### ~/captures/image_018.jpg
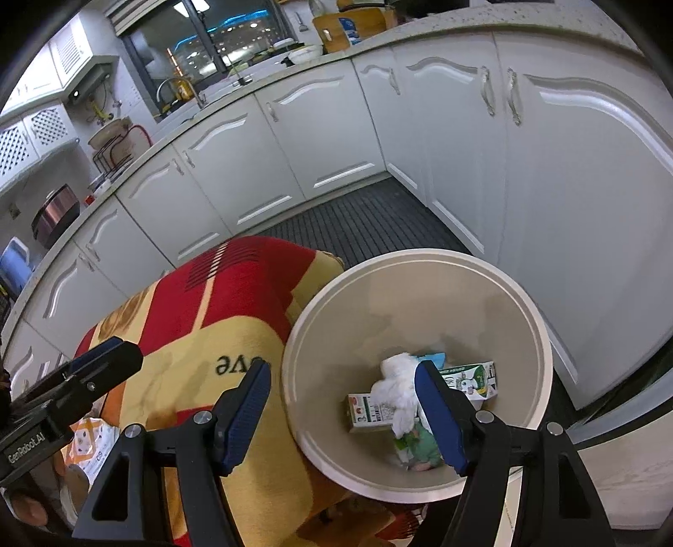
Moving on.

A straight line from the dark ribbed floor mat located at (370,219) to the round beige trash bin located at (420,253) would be 874 mm long.
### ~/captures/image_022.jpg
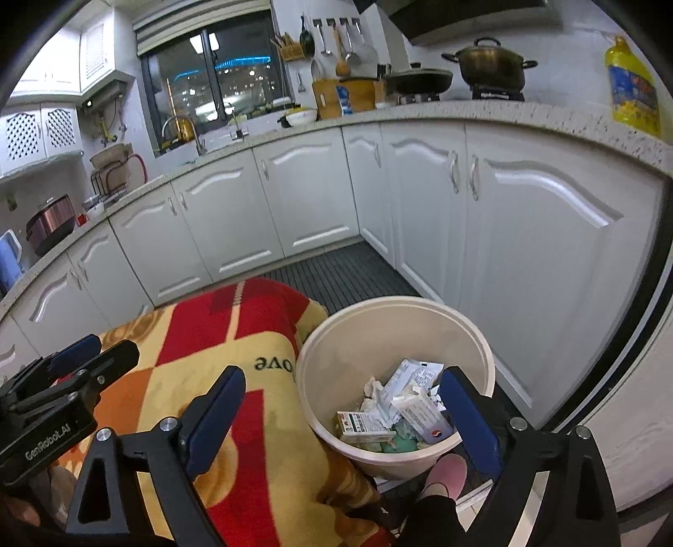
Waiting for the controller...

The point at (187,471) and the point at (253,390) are 199 mm apart.
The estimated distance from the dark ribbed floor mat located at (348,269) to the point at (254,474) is 1206 mm.
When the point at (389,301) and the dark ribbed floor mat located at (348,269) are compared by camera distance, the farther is the dark ribbed floor mat located at (348,269).
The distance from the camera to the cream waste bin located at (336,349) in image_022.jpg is 421 mm.
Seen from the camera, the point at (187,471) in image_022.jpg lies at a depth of 53 mm.
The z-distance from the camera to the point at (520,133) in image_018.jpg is 303 mm.
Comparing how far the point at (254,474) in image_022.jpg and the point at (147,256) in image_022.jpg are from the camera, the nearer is the point at (254,474) in image_022.jpg.
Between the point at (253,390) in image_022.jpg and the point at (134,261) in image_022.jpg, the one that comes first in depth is the point at (253,390) in image_022.jpg.
